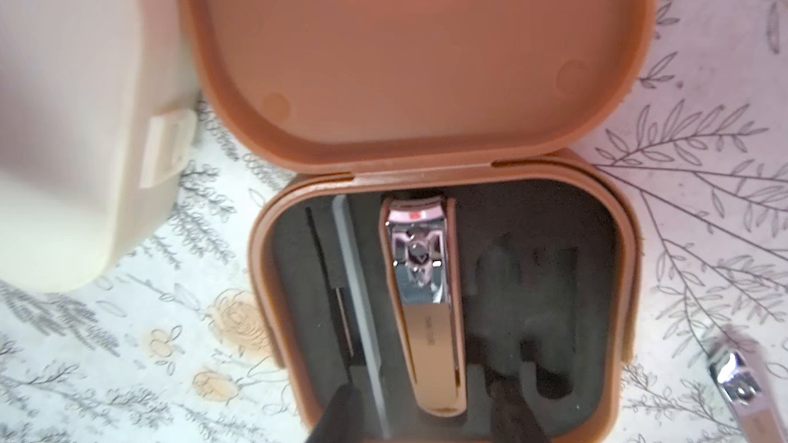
What does the arm have to do, in the gripper's frame, to bring its fingertips to the rose-gold clipper at (424, 304) (inches)? Answer: Head 0.0 inches to the left, 0.4 inches up and 0.9 inches forward.
